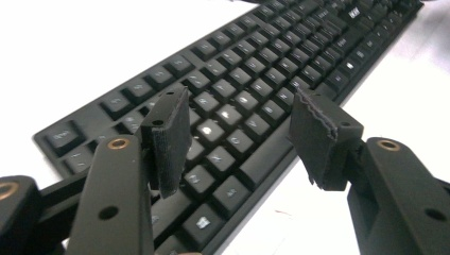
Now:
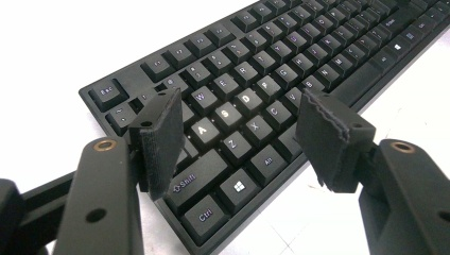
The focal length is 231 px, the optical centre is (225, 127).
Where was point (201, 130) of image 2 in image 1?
hidden
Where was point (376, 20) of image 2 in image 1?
[329, 41]
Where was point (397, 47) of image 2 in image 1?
[349, 66]
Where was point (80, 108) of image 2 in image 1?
[36, 153]
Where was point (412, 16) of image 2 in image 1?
[361, 35]
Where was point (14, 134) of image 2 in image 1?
out of view
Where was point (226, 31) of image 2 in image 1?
[186, 62]
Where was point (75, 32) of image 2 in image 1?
[30, 71]
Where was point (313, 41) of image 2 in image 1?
[271, 66]
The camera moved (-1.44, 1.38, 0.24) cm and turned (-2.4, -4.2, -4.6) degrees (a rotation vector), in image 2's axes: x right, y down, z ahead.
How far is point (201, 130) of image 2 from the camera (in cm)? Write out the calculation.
Match in image 1: hidden, so can't triangulate
Estimated depth ≈ 14.0 cm
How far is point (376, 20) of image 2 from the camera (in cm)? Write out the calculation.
Match in image 1: (329, 41)
Lens distortion: small
Without the rotation = (329, 41) rotated by (2.4, 4.2, 4.6) degrees = (359, 36)
Parallax in x = 359 − 376 = -17 px
Pixels from centre = 359 − 225 = 134 px
Depth = (focal length × move right − pixels from centre × move ahead) ÷ parallax = (231 × (-1.44) − 134 × 0.24) ÷ (-17) = (-332.64 − 32.16) ÷ (-17) = -364.8 ÷ (-17) = 21.5 cm
